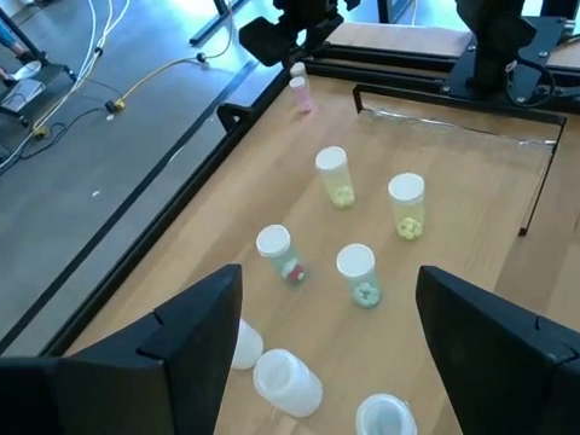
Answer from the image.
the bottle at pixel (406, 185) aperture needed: 24 mm
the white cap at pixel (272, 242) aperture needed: 27 mm
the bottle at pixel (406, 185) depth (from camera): 296 mm
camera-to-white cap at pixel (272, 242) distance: 303 mm
